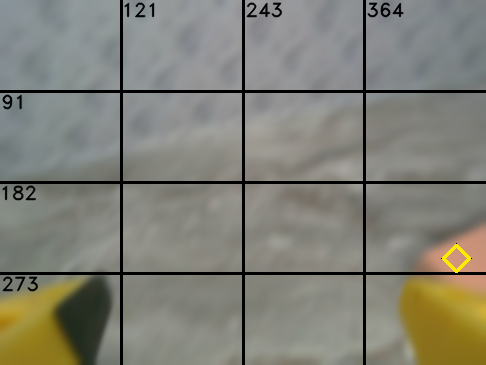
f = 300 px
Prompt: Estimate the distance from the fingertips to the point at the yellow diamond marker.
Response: 30.1 cm

